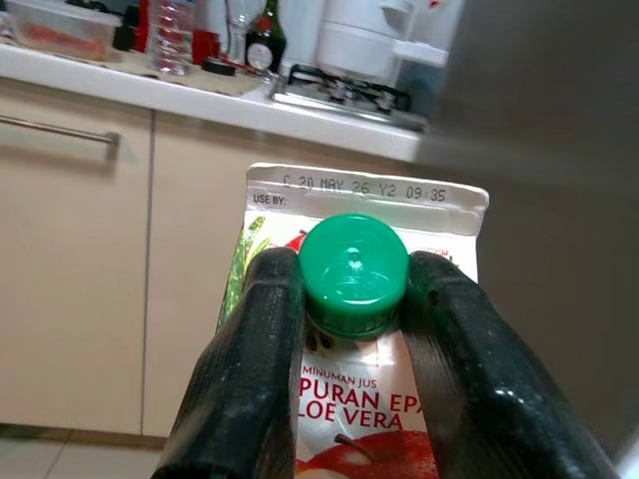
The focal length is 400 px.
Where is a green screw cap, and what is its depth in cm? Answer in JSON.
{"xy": [353, 261], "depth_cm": 9.4}
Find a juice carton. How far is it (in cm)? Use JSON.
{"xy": [363, 418], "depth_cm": 10.0}
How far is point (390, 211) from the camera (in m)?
0.12
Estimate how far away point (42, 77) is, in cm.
51.7
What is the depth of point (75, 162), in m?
0.58
